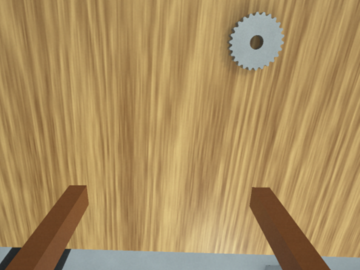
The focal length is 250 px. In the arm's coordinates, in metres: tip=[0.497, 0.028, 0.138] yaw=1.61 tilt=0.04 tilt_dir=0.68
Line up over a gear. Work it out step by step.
Gear: at (265, 36)
Going straight down, the gripper lands at: (166, 124)
Error right in the picture ≈ 0.085 m
Error up in the picture ≈ 0.083 m
Picture right, in the arm's axes = (cos(yaw), sin(yaw)) = (cos(1.61), sin(1.61)) = (-0.039, 0.999)
Picture up, in the arm's axes = (-sin(yaw), cos(yaw)) = (-0.999, -0.039)
Move = error right × picture right + error up × picture up = 0.085 × (-0.039, 0.999) + 0.083 × (-0.999, -0.039) = (-0.086, 0.082) m
Target = tip + move = (0.497, 0.028) + (-0.086, 0.082) = (0.411, 0.110) m
Distance to move = √((-0.086)² + 0.082²) = 0.119 m
Lined up before moving (within 0.02 m)? 0.119 ≥ 0.02, so no
